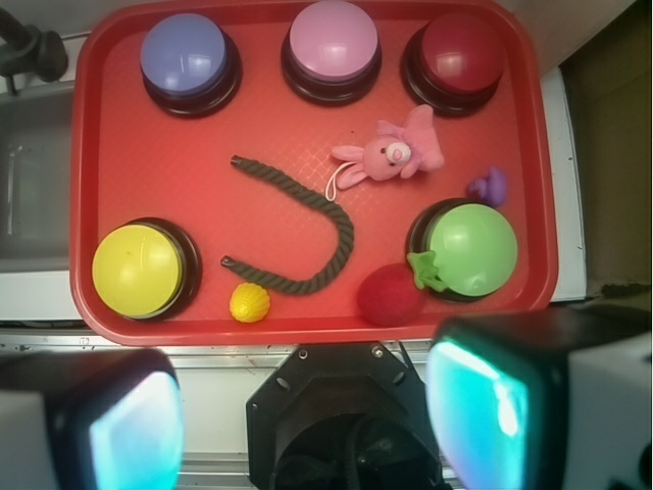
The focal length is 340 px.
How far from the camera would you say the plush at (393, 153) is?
~10.0 inches
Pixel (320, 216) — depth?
~11.3 inches
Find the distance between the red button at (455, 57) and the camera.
~10.3 inches
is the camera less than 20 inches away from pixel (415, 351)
Yes
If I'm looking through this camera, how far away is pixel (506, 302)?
~11.4 inches
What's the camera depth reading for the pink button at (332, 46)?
~10.2 inches
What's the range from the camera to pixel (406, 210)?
~11.4 inches
